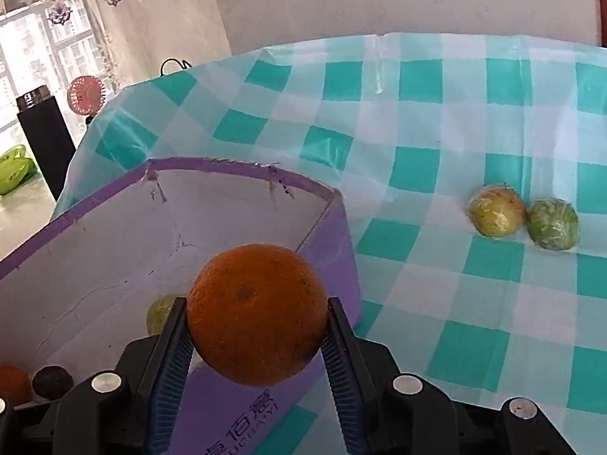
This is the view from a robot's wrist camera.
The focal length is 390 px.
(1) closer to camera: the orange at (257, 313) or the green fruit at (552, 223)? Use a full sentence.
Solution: The nearer to the camera, of the orange at (257, 313) and the green fruit at (552, 223), is the orange.
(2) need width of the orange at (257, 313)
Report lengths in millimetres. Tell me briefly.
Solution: The orange at (257, 313) is approximately 39 millimetres in width.
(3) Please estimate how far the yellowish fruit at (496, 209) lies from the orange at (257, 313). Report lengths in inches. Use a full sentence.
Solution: The Euclidean distance from the yellowish fruit at (496, 209) to the orange at (257, 313) measures 13.2 inches.
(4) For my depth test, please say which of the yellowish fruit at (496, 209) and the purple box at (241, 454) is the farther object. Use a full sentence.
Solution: In terms of distance to the camera, between the yellowish fruit at (496, 209) and the purple box at (241, 454) the larger belongs to the yellowish fruit.
